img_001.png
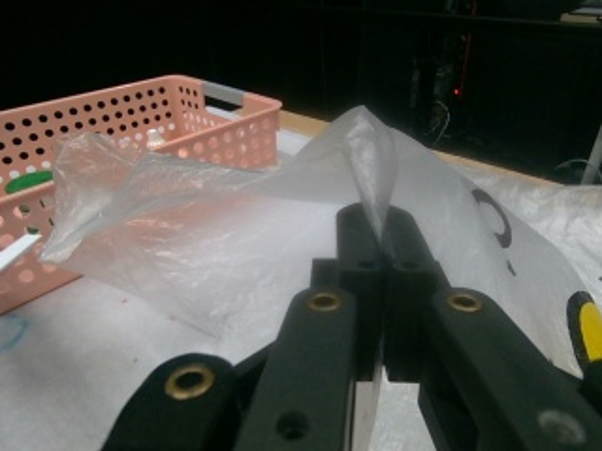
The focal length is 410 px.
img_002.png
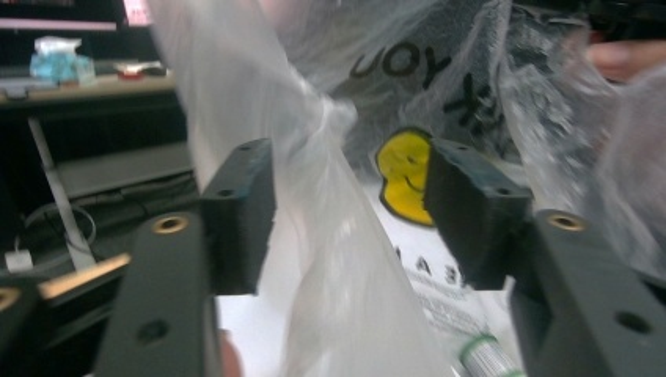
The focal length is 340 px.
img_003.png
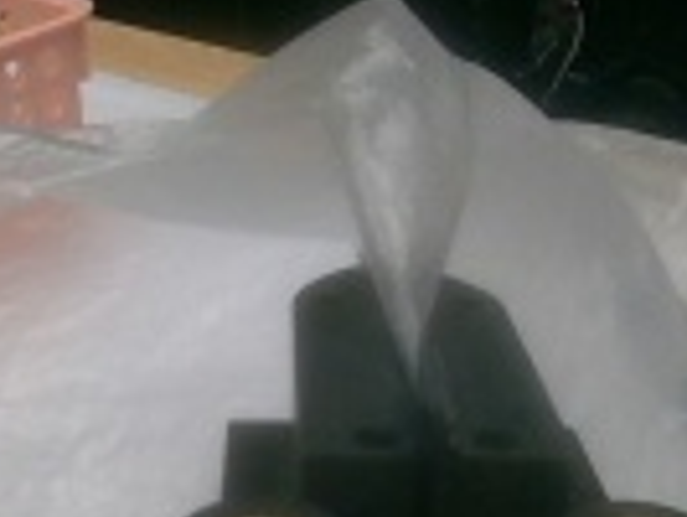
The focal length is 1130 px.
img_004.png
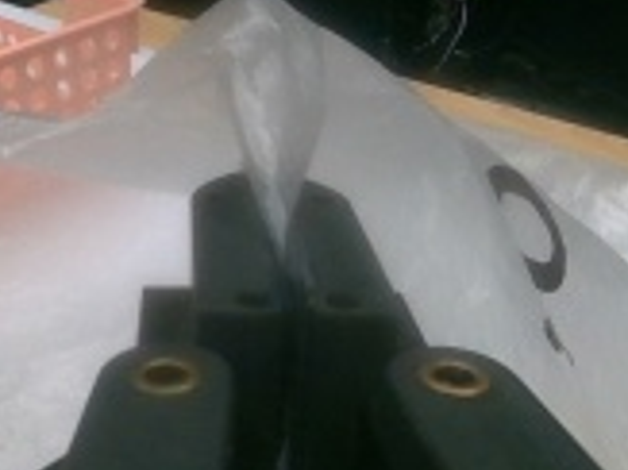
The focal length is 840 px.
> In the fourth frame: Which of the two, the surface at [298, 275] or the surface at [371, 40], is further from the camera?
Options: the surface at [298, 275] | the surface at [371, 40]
the surface at [371, 40]
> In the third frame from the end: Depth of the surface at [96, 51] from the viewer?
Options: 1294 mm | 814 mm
1294 mm
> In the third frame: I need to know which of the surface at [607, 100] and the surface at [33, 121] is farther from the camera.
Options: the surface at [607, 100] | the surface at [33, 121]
the surface at [607, 100]
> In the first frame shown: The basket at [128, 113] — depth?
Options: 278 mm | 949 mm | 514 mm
514 mm
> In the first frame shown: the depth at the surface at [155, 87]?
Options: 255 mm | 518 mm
518 mm
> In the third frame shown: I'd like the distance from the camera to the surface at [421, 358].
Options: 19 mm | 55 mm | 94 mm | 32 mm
94 mm
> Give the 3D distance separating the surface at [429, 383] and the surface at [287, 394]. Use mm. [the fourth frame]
16 mm.
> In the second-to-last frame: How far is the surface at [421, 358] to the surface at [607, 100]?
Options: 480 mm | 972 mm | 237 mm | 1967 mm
1967 mm
